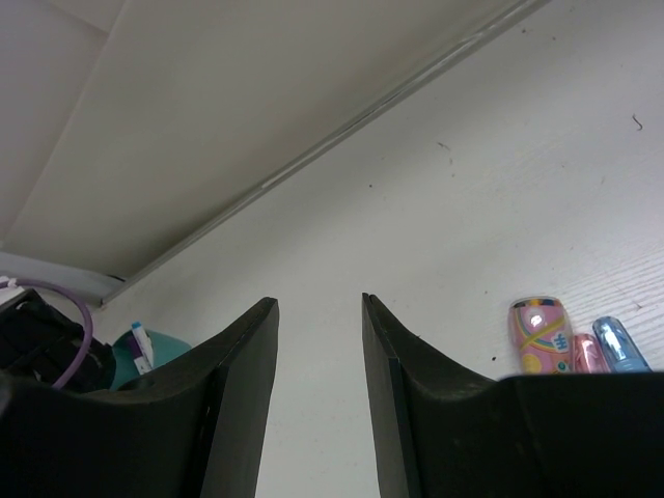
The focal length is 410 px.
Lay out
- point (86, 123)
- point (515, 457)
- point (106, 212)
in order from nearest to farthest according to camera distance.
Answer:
point (515, 457)
point (86, 123)
point (106, 212)

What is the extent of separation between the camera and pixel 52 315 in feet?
1.377

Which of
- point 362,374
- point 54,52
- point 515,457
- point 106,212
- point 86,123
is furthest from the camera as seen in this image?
point 106,212

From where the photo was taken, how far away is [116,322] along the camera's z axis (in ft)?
2.717

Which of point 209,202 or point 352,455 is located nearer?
point 352,455

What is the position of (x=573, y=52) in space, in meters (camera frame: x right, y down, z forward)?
(0.271, -0.226, 0.460)

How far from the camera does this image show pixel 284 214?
647mm

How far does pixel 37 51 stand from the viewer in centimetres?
48.0

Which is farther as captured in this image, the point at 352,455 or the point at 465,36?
the point at 465,36

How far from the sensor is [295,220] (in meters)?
0.626

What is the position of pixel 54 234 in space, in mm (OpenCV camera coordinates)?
(-555, -33, 806)

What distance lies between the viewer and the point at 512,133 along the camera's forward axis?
463 millimetres

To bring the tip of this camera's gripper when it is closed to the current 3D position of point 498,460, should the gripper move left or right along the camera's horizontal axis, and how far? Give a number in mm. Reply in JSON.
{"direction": "right", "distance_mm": 20}

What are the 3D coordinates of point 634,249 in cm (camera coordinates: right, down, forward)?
(25.6, -0.2, 34.6)

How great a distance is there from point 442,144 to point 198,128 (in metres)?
0.356

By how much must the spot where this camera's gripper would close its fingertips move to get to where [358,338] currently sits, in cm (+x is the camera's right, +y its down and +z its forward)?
(3.3, 8.1, 32.4)

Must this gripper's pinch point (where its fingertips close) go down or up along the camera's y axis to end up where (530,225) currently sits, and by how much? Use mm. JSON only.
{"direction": "up", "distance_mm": 45}

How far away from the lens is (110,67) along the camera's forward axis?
1.653 feet

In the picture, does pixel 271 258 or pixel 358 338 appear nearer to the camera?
pixel 358 338

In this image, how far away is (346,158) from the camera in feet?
2.020

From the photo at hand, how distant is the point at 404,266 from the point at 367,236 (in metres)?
0.074

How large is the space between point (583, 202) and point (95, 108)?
1.973 feet

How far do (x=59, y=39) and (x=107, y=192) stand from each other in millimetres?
287

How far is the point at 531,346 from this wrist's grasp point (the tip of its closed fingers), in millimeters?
245

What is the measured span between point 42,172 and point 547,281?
734 millimetres

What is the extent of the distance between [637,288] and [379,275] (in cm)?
25.2

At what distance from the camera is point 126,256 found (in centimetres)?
91.7
